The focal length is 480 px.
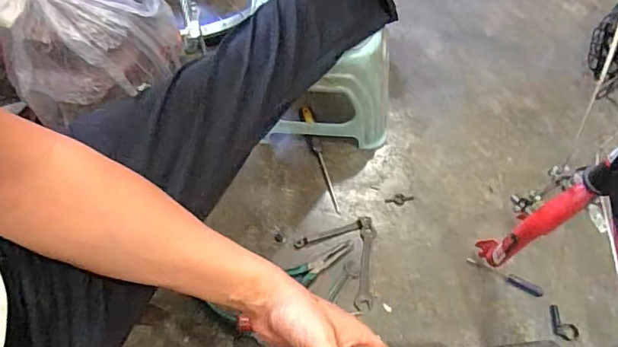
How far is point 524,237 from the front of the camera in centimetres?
66.9

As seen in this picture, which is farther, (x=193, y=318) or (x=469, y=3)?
(x=469, y=3)

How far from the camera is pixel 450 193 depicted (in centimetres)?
87.8

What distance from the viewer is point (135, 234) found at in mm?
383

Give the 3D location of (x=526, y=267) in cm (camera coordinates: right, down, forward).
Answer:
(36.9, 16.0, 81.1)

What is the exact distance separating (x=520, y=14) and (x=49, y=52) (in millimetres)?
963

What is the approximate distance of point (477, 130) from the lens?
95.0 cm

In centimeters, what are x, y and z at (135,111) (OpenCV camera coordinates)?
(-19.9, -7.1, 54.8)

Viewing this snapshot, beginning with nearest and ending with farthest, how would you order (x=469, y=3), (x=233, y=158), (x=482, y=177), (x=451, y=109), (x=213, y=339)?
1. (x=233, y=158)
2. (x=213, y=339)
3. (x=482, y=177)
4. (x=451, y=109)
5. (x=469, y=3)

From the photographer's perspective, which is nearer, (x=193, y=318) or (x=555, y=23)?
(x=193, y=318)

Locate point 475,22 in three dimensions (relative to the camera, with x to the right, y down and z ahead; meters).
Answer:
(0.376, -0.342, 1.079)

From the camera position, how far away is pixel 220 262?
1.384 feet

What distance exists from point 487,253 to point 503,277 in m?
0.07

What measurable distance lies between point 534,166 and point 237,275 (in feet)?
2.21

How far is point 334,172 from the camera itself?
35.31 inches

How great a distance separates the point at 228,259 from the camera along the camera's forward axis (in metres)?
0.43

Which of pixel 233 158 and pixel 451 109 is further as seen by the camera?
pixel 451 109

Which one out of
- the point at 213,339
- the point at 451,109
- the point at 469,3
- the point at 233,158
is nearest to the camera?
the point at 233,158

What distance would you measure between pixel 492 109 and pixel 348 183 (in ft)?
1.15

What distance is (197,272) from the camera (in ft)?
1.36

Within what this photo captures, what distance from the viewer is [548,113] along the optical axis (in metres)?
0.95

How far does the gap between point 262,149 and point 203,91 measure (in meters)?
0.33

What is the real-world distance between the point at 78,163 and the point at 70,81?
1.135 feet
